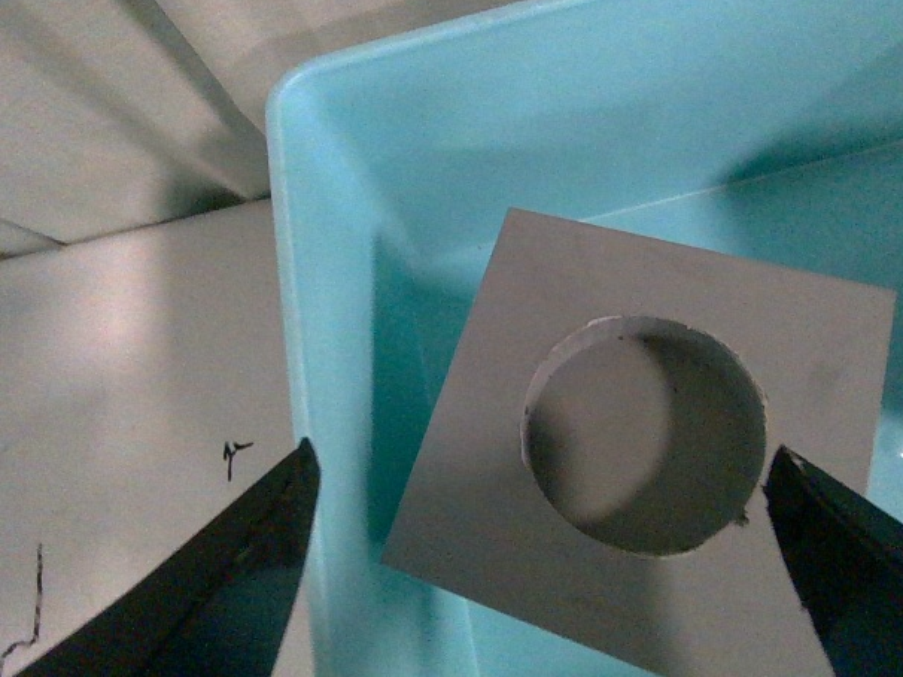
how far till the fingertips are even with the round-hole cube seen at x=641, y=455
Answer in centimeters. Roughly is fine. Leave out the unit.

2

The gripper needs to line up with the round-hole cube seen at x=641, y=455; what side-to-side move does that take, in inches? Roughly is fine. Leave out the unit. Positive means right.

1

